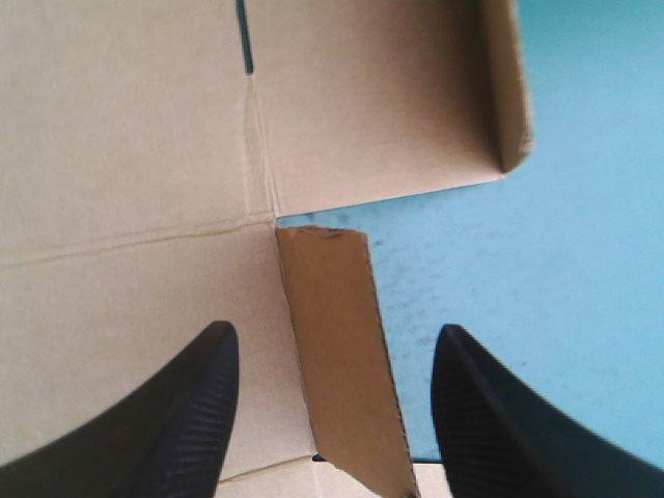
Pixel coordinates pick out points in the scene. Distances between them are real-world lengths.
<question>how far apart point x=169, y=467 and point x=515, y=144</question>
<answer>21.7 cm</answer>
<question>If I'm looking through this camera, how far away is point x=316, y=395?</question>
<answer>21.0 cm</answer>
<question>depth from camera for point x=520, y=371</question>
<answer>24.6 cm</answer>
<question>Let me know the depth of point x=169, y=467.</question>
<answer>7.5 cm</answer>
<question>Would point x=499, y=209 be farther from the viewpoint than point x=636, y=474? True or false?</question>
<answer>true</answer>
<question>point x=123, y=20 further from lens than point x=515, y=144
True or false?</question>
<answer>false</answer>
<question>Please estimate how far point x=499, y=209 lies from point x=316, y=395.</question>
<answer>12.1 cm</answer>
